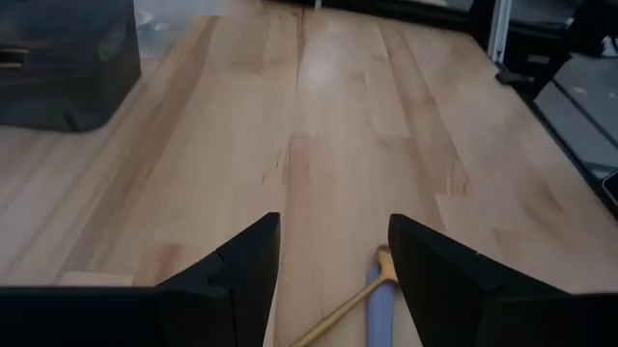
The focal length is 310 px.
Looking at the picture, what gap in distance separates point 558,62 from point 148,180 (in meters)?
0.79

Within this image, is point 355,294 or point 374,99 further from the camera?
point 374,99

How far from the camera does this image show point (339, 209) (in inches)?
10.50

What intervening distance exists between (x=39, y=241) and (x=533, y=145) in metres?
0.50

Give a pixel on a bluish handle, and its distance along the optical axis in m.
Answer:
[379,307], 0.210 m

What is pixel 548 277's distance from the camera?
255mm

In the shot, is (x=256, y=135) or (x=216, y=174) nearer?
(x=216, y=174)

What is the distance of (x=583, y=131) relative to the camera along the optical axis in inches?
84.70

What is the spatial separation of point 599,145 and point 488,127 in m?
2.39

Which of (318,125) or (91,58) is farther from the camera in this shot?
(318,125)

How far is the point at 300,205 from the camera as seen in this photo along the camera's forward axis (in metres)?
0.26

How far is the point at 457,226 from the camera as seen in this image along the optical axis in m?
0.28

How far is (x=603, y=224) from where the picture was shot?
0.31 meters

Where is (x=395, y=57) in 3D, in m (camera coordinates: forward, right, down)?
(0.485, 0.132, -0.186)

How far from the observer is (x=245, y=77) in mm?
379

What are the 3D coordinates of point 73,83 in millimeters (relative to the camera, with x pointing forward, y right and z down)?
(245, -188, -74)

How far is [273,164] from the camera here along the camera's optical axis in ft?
0.95

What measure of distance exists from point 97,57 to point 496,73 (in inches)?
21.15
